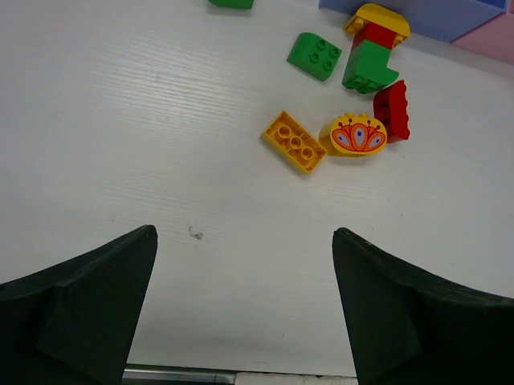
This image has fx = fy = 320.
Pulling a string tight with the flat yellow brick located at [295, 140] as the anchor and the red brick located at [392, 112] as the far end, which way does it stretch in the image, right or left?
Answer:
Right
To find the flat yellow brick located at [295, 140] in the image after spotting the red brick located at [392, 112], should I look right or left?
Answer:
Left
